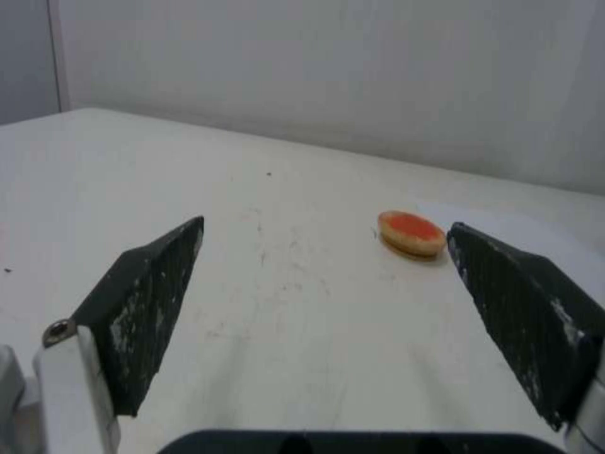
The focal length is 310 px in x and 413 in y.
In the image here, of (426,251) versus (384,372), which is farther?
(426,251)

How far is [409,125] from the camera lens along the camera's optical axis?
60.5 centimetres

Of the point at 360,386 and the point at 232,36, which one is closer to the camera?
the point at 360,386

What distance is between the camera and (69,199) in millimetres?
281

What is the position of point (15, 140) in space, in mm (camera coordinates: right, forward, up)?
(-364, 386, 82)

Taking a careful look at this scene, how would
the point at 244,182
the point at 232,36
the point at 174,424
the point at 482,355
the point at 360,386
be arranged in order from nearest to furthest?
the point at 174,424 → the point at 360,386 → the point at 482,355 → the point at 244,182 → the point at 232,36

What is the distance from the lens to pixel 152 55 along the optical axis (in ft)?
1.84

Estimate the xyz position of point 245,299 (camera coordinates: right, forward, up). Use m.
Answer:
(-0.038, 0.203, -0.035)

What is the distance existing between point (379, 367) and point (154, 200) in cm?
24.5

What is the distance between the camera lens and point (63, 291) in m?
0.18

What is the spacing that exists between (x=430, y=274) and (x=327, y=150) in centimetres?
36.2

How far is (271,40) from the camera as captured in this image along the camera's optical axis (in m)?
0.56

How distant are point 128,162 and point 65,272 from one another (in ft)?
0.67

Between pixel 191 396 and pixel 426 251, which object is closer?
pixel 191 396

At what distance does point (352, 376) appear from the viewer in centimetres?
16.5

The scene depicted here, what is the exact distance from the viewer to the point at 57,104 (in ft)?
1.89

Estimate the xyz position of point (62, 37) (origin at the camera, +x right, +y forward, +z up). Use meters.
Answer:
(-0.433, 0.548, 0.257)

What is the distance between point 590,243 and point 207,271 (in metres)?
0.46

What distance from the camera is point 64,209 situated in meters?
0.27

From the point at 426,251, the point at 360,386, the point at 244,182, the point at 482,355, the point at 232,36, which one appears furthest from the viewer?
the point at 232,36

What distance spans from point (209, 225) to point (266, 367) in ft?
0.48

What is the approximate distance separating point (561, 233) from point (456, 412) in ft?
1.19

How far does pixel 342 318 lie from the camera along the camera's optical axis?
0.659 ft
